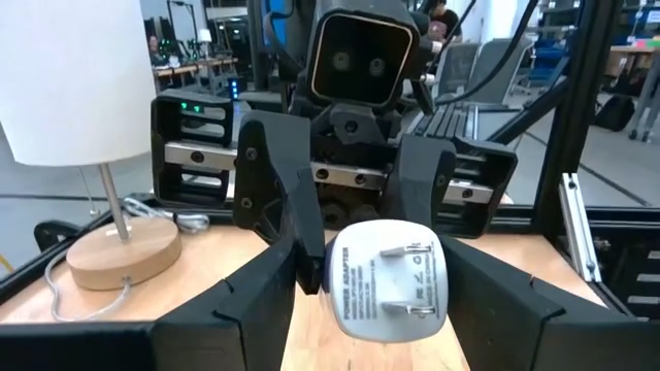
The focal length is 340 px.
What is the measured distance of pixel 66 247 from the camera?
0.490 metres

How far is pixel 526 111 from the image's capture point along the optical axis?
456mm

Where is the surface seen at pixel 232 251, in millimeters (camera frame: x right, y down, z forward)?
(-150, 94, 499)

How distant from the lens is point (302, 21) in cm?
21.4

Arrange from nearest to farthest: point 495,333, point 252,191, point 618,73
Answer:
point 495,333 → point 252,191 → point 618,73

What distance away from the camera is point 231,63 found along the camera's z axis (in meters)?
4.950

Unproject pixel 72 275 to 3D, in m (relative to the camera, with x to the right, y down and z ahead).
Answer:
(-0.339, 0.113, 0.431)

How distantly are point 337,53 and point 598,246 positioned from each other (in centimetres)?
56.7

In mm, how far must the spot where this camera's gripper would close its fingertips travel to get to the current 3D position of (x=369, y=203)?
78

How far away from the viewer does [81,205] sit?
267.3 cm

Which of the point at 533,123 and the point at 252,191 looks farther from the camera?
the point at 533,123

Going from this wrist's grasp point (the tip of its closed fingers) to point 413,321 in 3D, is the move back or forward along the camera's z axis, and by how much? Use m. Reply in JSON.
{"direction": "back", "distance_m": 0.025}

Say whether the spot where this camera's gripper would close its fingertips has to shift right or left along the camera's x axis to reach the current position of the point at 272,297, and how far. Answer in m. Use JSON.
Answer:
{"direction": "left", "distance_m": 0.024}

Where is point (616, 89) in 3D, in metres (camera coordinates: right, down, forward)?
(3.476, -1.225, 4.053)

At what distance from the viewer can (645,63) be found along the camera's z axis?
3.654 metres

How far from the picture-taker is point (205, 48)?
469.5 cm

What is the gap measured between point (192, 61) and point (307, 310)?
501.1 cm

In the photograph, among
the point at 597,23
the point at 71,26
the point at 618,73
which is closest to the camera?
the point at 71,26

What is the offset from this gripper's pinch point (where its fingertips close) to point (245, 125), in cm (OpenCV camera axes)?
(-4.7, -4.6, 3.2)

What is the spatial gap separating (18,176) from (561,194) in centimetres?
449.3

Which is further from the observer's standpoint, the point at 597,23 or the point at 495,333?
the point at 597,23

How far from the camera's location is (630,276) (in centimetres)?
51.9

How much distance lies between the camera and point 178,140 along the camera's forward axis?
0.531 feet

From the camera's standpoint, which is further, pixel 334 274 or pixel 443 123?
pixel 443 123

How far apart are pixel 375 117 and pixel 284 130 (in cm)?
5.7

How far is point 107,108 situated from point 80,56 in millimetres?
55

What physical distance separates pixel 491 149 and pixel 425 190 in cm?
5.3
